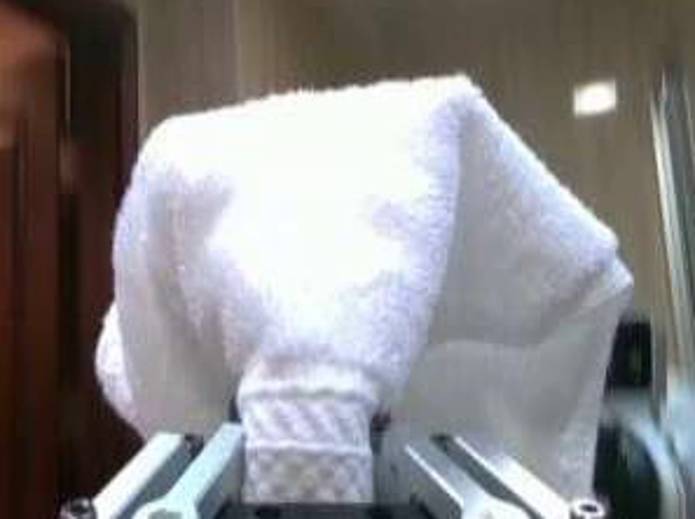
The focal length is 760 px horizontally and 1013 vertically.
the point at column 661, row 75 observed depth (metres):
2.40
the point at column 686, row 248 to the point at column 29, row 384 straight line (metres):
2.07
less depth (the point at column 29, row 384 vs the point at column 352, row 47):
point at column 29, row 384
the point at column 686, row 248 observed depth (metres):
2.60
